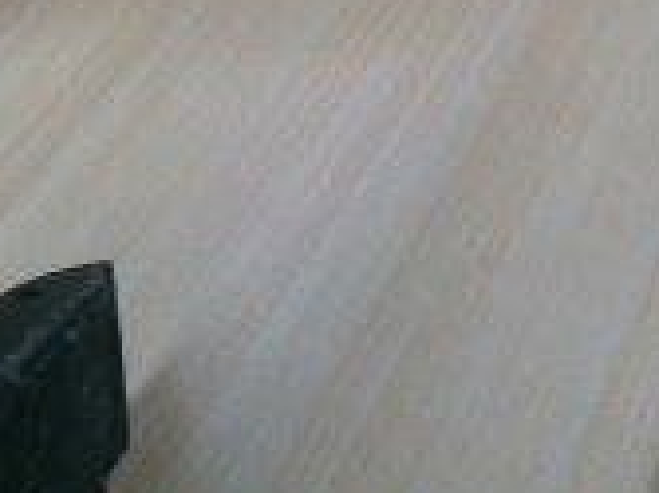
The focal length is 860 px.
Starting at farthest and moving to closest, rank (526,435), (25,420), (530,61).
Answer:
(530,61)
(526,435)
(25,420)

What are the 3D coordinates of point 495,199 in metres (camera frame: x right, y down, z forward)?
(0.024, -0.007, 0.120)

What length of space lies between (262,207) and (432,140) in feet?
0.088

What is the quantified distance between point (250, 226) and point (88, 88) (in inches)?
1.40

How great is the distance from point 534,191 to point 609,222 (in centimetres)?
1.1

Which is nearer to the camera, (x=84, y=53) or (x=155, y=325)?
(x=155, y=325)

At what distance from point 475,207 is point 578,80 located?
0.092ft

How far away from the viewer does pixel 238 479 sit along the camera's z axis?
10.4 cm

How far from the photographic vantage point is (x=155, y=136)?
0.128 meters

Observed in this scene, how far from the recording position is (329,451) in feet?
0.345

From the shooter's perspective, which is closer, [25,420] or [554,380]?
[25,420]

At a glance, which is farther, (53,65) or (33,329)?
(53,65)

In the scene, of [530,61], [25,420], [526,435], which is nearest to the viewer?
[25,420]

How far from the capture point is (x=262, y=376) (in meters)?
0.110

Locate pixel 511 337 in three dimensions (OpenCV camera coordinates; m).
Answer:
(0.024, 0.012, 0.111)

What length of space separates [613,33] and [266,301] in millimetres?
70

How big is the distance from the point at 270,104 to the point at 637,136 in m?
0.055

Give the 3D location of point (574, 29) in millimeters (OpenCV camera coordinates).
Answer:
(39, -34, 134)

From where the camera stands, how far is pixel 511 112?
127mm

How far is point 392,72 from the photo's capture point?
0.132m

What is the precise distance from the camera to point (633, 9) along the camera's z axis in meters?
0.135

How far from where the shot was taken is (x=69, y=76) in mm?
134

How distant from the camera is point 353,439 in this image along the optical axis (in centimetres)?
10.6
